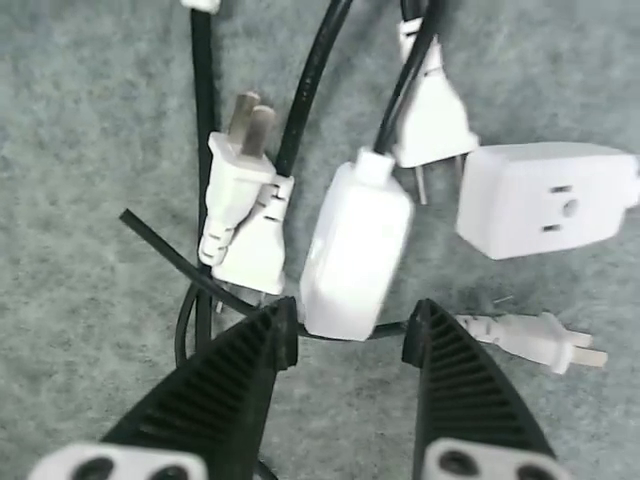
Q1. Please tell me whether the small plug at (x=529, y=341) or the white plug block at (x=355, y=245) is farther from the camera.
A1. the small plug

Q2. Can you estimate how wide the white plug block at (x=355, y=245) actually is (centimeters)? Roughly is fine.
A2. 3cm

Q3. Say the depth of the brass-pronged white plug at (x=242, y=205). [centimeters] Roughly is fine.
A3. 13cm

